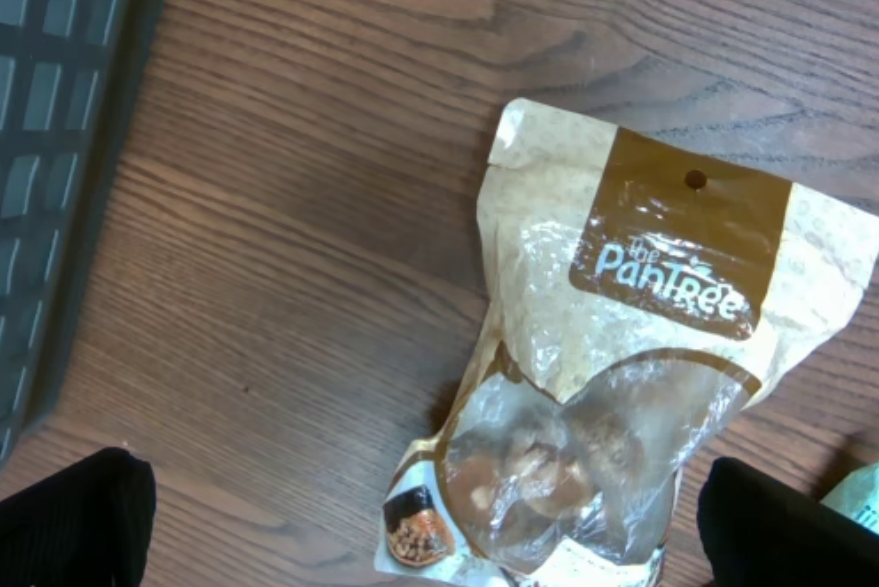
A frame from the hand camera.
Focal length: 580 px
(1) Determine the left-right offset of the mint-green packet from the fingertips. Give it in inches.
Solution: right 7.1 inches
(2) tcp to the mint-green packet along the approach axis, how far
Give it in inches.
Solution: 3.7 inches
